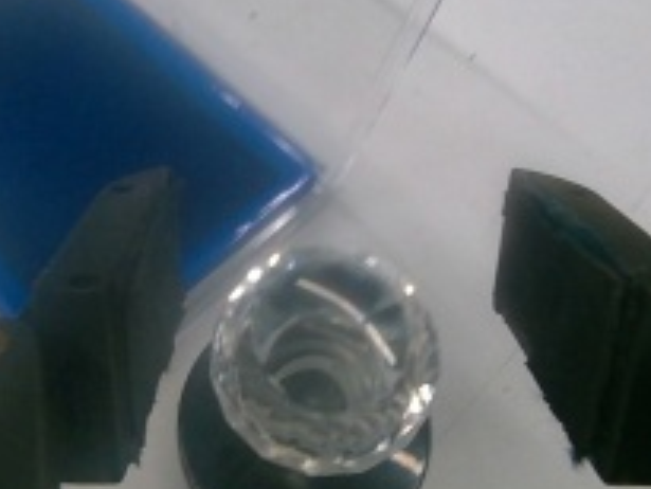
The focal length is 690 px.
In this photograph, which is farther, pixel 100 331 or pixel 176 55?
pixel 176 55

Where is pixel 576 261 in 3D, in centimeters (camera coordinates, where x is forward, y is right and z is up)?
(8.7, 3.1, -0.2)

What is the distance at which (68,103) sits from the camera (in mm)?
185

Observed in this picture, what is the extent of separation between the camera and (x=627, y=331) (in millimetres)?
79

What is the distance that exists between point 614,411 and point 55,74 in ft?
0.547

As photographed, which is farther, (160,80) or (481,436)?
(160,80)

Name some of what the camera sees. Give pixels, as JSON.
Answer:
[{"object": "clear faceted knob", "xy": [328, 357]}]

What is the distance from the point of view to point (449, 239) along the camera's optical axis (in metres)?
0.195

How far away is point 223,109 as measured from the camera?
0.616 ft

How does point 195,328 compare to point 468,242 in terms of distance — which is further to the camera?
point 468,242

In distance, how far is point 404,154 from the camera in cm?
20.6

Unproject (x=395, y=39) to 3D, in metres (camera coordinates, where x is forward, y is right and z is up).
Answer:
(0.225, 0.023, 0.068)

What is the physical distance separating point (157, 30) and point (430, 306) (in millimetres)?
111

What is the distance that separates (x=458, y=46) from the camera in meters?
0.229

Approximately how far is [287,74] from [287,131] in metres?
0.022

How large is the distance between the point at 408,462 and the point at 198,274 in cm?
6.4

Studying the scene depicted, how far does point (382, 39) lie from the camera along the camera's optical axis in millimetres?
225

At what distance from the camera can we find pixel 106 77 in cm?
19.0
